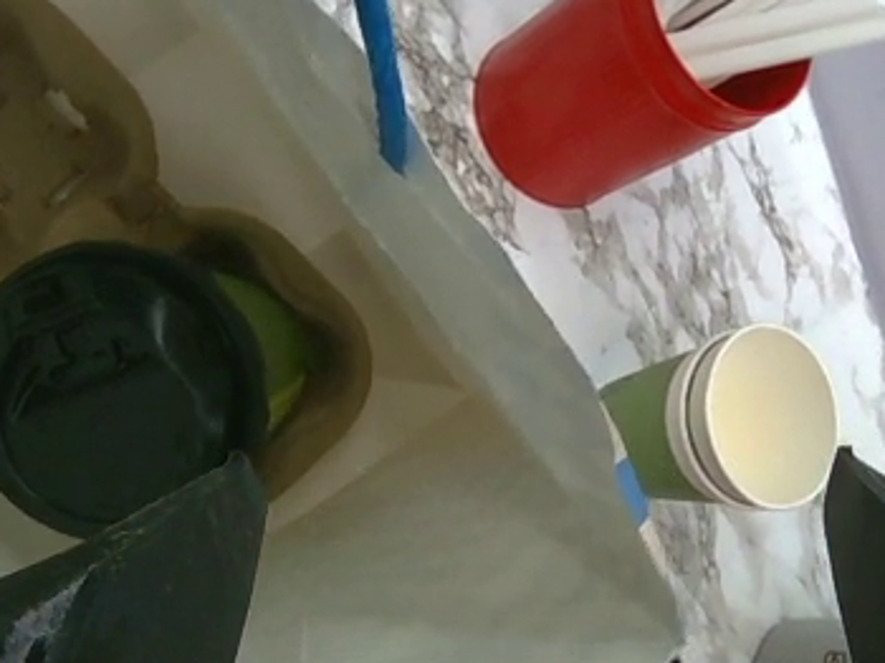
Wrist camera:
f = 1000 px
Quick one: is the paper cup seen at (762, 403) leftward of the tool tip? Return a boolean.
false
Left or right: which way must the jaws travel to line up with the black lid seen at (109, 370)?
left
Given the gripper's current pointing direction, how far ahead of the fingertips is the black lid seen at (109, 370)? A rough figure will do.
0.10 meters
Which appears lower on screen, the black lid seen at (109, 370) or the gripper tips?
the gripper tips
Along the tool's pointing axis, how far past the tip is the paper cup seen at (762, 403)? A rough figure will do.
0.21 meters
